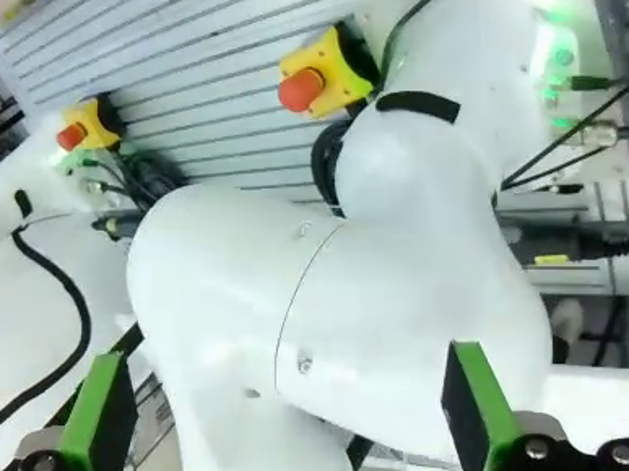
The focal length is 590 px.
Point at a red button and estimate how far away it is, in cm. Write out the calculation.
Pixel: (299, 88)
Edge pixels: (284, 105), (317, 72)
Apparent size = √((317 − 284)² + (105 − 72)²) = 47 px
True size ≈ 4.9 cm
Depth = focal length × true size ÷ apparent size = 590 × 4.9 ÷ 47 = 61.5 cm
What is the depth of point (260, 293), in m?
0.30
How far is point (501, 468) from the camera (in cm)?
9.9
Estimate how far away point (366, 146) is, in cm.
37.8
